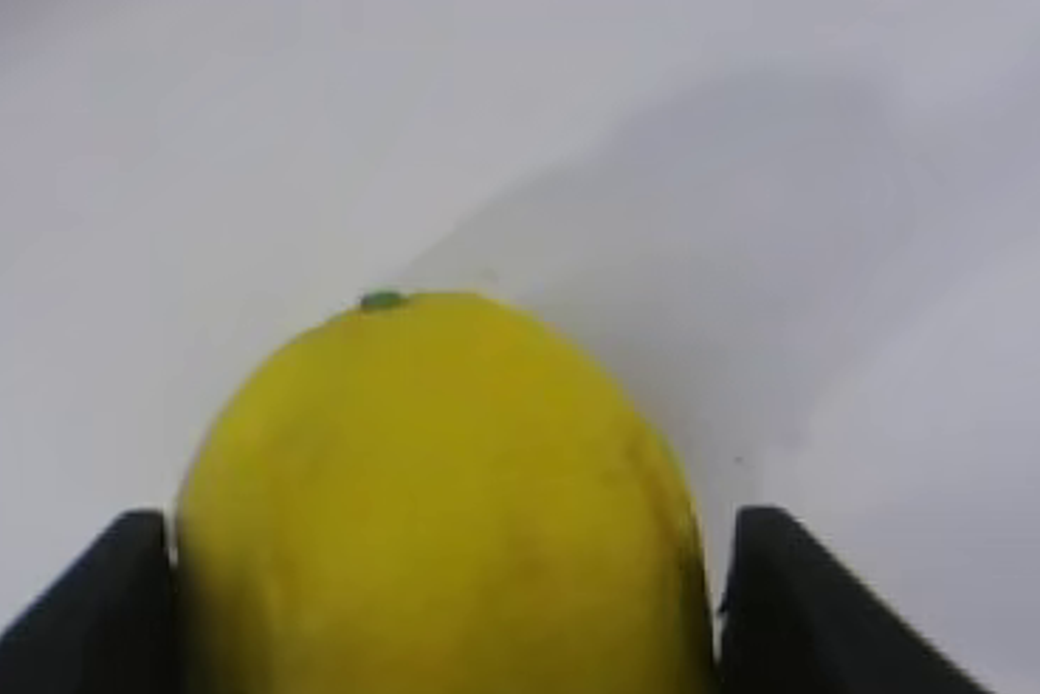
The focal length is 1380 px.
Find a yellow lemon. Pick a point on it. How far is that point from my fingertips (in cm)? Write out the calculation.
Where the fingertips would meet: at (446, 607), depth ≈ 12.1 cm
Yellow lemon: at (443, 571), depth ≈ 10.5 cm
Forward = object depth - fingertip depth = 10.5 - 12.1 = -1.6 cm
Right of the fingertips ≈ 0.0 cm
Down from the fingertips ≈ -0.6 cm
Total distance = √(forward² + right² + down²) = √((-1.6)² + 0.0² + (-0.6)²) = 1.7 cm
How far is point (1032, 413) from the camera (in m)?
0.157
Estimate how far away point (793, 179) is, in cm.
15.5
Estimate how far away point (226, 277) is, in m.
0.154
